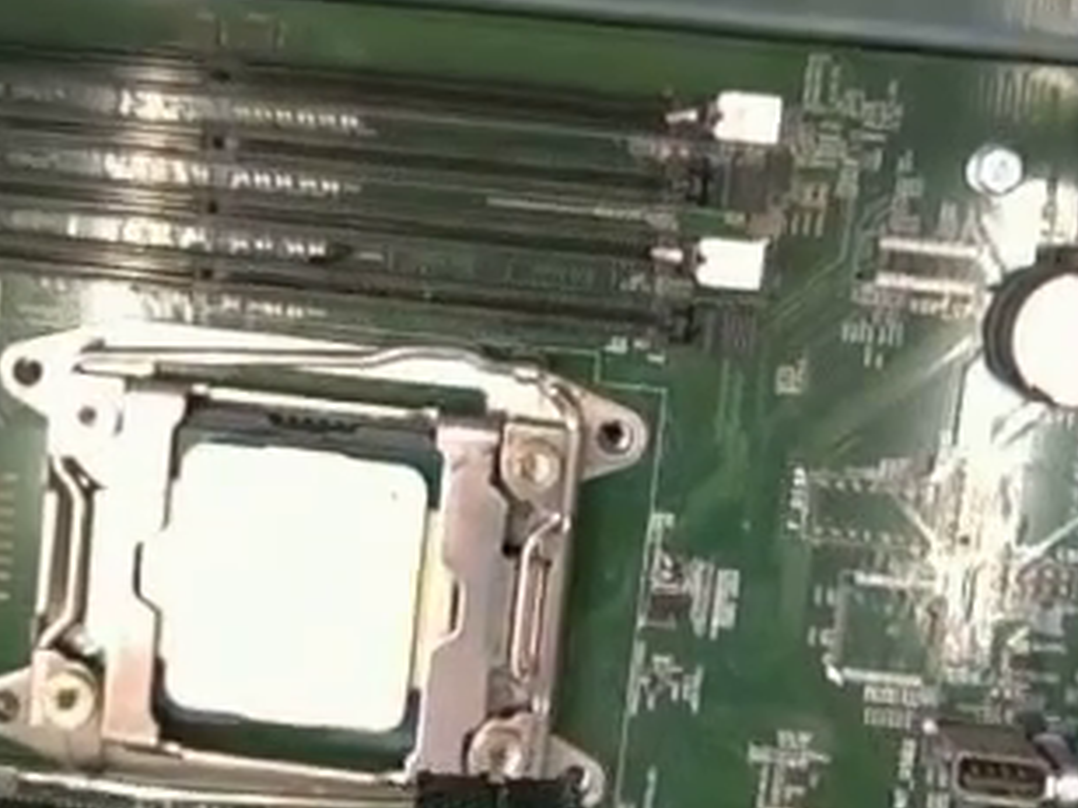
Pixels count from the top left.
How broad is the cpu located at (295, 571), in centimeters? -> about 4.5 cm
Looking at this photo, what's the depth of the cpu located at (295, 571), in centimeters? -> about 21.6 cm
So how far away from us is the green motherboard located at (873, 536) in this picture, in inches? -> about 8.5 in
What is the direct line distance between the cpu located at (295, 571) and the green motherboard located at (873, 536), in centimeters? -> about 9.1 cm
